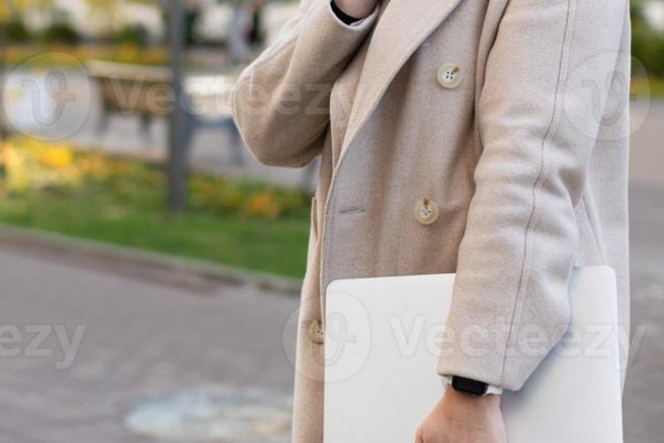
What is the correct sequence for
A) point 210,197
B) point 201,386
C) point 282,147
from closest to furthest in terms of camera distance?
point 282,147 < point 201,386 < point 210,197

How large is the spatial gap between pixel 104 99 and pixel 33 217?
490cm

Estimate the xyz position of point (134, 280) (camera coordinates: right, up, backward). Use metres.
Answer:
(-1.25, -0.37, -10.36)

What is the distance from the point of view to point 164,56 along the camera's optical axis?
3231 centimetres

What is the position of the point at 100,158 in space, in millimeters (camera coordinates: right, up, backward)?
(-2256, 616, -15841)

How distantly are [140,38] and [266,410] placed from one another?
39.5 metres

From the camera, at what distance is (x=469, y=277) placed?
7.00 ft

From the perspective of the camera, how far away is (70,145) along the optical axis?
56.7 ft

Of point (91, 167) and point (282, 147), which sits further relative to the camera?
point (91, 167)

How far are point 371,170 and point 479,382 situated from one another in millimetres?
389

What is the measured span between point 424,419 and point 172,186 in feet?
35.4

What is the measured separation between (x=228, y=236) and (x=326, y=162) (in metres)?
9.04

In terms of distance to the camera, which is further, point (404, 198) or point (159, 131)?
point (159, 131)

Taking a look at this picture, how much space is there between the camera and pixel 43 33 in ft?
161

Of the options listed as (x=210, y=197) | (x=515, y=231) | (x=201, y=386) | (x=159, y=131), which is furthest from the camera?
(x=159, y=131)

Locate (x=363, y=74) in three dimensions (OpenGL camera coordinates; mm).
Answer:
(45, 213, -2332)

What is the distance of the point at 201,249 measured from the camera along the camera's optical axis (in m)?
11.0

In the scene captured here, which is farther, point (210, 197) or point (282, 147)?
point (210, 197)

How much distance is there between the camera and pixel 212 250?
1094cm

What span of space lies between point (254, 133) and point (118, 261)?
336 inches

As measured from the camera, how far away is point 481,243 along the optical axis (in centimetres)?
213

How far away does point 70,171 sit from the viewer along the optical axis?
14727mm

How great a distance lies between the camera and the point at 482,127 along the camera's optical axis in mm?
2251
